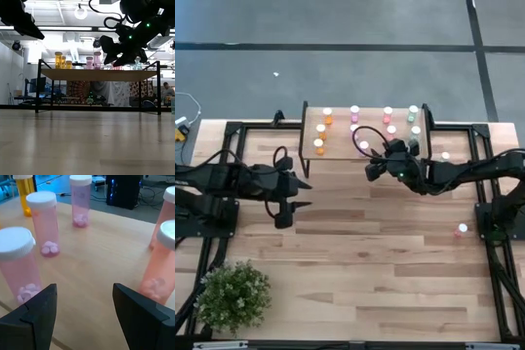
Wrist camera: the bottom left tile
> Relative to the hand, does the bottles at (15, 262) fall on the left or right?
left
